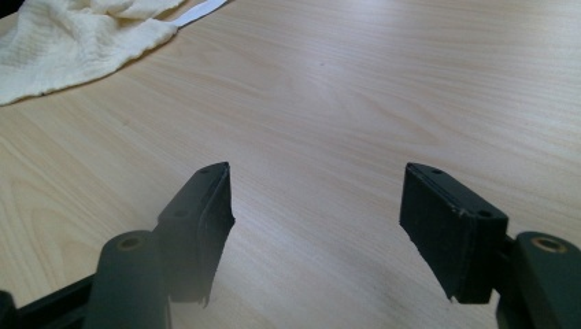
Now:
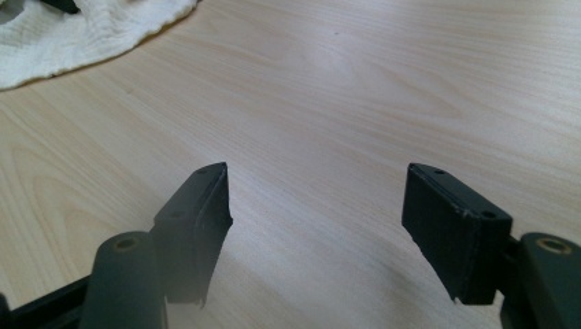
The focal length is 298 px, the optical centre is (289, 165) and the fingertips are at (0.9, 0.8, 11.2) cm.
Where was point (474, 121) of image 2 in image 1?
[450, 147]
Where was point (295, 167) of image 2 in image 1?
[283, 196]
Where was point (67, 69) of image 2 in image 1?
[55, 89]
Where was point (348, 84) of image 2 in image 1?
[333, 113]
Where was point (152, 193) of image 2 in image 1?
[147, 224]
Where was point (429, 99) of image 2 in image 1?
[408, 127]
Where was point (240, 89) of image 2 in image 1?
[228, 118]
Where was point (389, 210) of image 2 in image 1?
[372, 236]
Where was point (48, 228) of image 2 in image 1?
[46, 261]
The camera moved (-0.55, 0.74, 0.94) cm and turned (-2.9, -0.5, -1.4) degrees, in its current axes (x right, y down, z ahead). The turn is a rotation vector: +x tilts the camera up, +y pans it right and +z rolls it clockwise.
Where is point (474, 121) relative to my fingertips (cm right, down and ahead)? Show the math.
Match in image 1: (450, 147)
Lens distortion: small
Without the rotation = (450, 147) rotated by (2.9, 0.5, 1.4) degrees = (455, 136)
Shift in x = 455 - 474 = -19 px
Pixels from centre = 455 - 289 = 166 px
Depth = (focal length × move right - pixels from centre × move ahead) / shift = (298 × (-0.55) - 166 × 0.94) / (-19) = (-163.9 - 156.04) / (-19) = -319.94 / (-19) = 16.8 cm
Right of the camera = (x - centre x) × depth / focal length = (474 - 289) × 16.8 / 298 = 10.4 cm
Down from the camera = (y - centre y) × depth / focal length = (121 - 165) × 16.8 / 298 = -2.5 cm
Offset = (right, down, depth) - fingertips = (10.4, -2.5, 16.8) - (0.9, 0.8, 11.2) = (9.5, -3.3, 5.6) cm
Between the fingers? no
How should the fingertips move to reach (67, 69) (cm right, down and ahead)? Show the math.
Match in image 1: (55, 89)
Lens distortion: small
Without the rotation = (55, 89) rotated by (2.9, 0.5, 1.4) degrees = (58, 68)
Shift in x = 58 - 67 = -9 px, too small to triangulate
Depth ≈ 25.3 cm
Right of the camera ≈ -19.0 cm
Down from the camera ≈ -8.2 cm
Offset = (right, down, depth) - fingertips = (-19.0, -8.2, 25.3) - (0.9, 0.8, 11.2) = (-19.9, -9.0, 14.1) cm
Between the fingers? no
